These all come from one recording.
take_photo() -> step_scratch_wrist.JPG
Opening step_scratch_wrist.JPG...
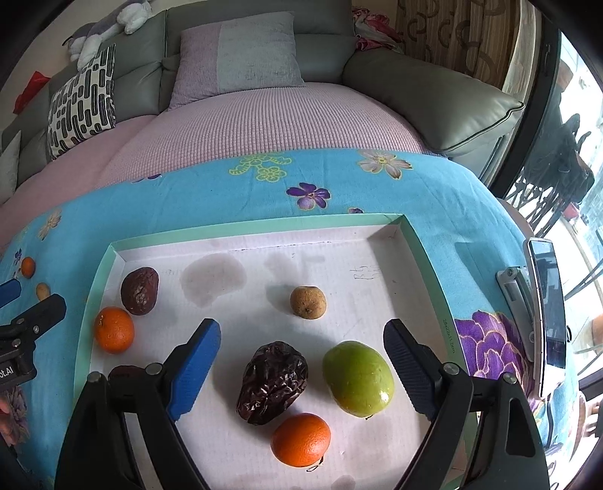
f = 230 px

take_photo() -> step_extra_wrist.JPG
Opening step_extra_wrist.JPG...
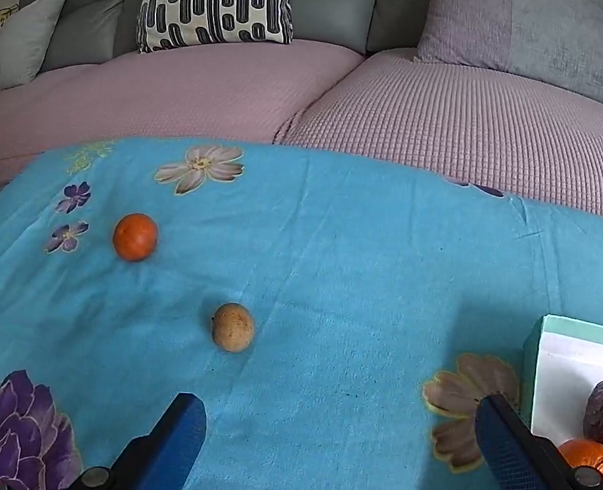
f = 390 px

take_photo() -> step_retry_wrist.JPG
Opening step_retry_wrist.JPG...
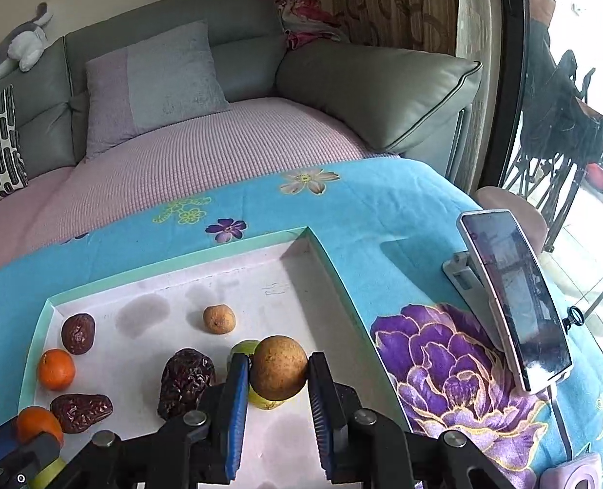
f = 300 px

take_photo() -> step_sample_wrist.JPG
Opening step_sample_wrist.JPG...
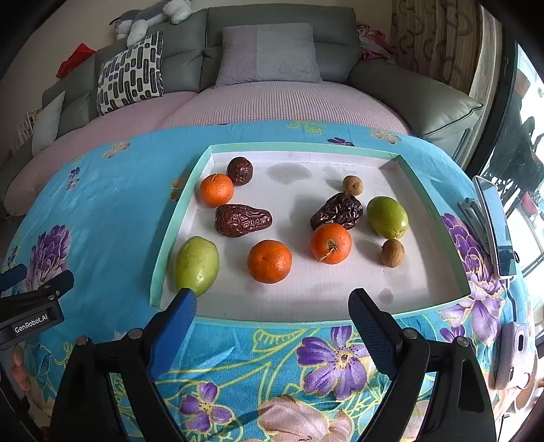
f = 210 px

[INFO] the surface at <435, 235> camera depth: 18.9 centimetres
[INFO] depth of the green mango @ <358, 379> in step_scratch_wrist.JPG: 10.9 centimetres
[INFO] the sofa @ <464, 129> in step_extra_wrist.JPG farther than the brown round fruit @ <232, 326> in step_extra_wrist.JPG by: 19.5 centimetres
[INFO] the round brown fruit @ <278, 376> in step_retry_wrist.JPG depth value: 10.3 centimetres
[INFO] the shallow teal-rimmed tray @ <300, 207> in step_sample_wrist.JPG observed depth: 22.7 centimetres
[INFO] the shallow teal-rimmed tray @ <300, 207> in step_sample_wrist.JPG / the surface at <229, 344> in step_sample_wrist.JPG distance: 15.7 centimetres
